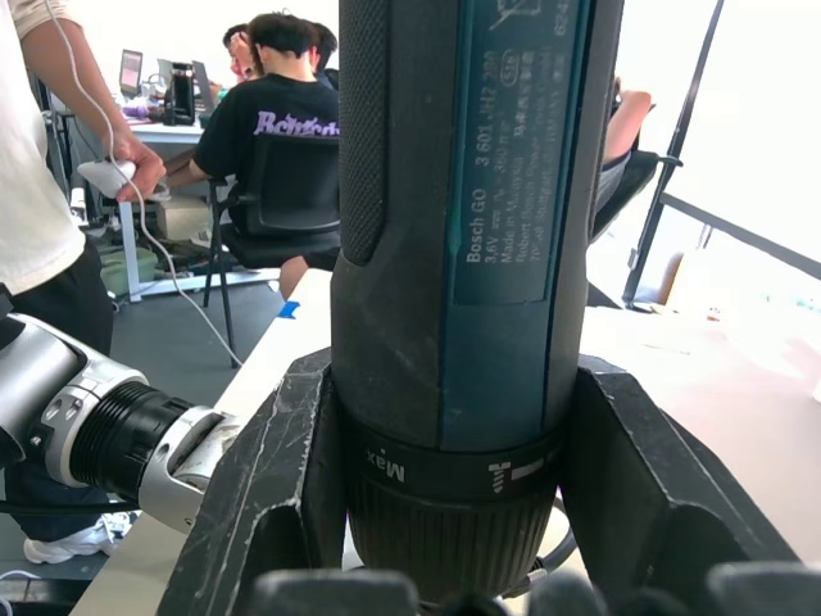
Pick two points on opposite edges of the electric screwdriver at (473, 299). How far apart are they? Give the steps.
Real span ≈ 3.5 cm
Edges: (332, 295), (584, 303)
Span in pixels = sqrt((584 - 332)^2 + (303 - 295)^2) = 252 px
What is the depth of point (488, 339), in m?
0.063
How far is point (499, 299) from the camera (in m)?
0.062
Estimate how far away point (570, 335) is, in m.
0.069
